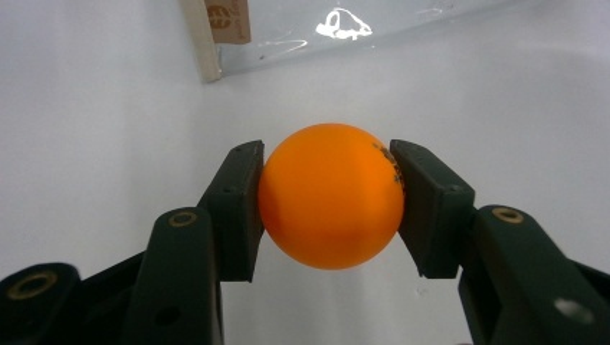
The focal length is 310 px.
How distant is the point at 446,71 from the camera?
17.2 cm

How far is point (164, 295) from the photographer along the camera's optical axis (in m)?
0.051

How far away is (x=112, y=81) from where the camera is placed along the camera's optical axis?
0.179 metres

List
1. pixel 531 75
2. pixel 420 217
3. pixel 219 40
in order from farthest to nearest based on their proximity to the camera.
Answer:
pixel 531 75 → pixel 219 40 → pixel 420 217

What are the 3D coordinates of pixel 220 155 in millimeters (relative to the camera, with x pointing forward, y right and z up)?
(169, -45, 9)

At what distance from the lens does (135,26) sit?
18.5 cm

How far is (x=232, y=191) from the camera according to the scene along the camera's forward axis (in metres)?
0.076

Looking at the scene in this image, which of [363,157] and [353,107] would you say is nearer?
[363,157]

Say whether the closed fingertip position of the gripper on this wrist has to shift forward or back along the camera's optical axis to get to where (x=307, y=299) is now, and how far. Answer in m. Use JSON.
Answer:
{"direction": "forward", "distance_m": 0.042}

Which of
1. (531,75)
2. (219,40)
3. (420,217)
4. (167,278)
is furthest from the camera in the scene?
(531,75)

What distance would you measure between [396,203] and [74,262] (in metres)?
0.169

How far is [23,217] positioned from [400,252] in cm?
20.1

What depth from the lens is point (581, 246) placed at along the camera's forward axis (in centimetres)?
15.3

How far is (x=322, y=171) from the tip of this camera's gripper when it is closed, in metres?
0.031

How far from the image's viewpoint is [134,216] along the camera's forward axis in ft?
0.542

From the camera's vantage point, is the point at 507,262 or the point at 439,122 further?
the point at 439,122

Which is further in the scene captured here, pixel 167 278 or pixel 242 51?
pixel 242 51

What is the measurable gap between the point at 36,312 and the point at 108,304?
0.015 meters

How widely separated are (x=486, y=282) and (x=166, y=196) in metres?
0.151

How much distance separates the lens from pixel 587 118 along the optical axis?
164mm

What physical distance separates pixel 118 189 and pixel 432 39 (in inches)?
7.57

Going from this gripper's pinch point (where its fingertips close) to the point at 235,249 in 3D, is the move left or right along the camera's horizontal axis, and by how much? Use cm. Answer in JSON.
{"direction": "left", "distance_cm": 2.6}

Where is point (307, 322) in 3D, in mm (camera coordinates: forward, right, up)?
(152, 1, -74)

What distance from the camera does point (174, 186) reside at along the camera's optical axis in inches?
6.58

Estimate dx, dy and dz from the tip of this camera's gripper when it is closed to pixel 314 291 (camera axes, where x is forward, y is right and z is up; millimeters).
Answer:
(42, -4, -52)

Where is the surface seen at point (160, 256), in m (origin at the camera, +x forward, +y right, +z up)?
(0.060, -0.028, -0.016)

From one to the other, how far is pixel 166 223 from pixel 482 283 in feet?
0.232
